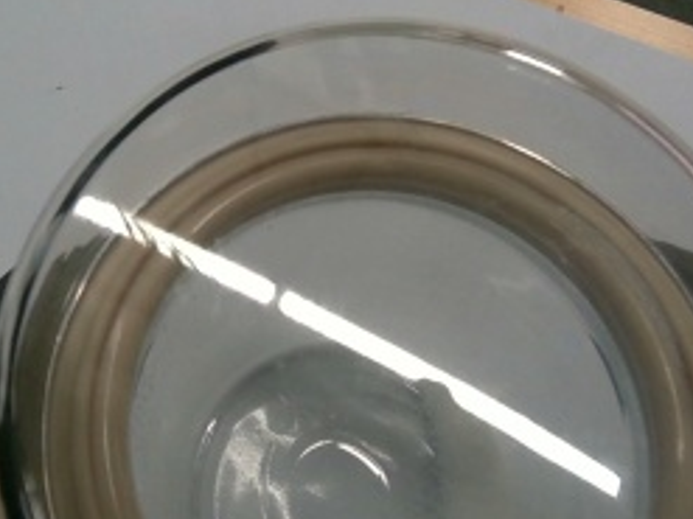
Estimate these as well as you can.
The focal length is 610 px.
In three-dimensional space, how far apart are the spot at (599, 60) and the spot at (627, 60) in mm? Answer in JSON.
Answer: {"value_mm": 10}
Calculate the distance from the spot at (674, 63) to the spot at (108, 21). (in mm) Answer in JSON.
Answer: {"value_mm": 215}
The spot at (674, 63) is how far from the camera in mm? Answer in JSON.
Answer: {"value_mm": 232}
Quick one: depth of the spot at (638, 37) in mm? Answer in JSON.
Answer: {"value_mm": 244}
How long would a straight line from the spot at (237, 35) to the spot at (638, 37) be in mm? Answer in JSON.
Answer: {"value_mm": 158}
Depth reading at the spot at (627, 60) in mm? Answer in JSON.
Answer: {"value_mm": 231}
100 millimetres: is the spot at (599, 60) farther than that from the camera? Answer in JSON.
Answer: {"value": true}
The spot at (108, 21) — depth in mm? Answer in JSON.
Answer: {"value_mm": 224}
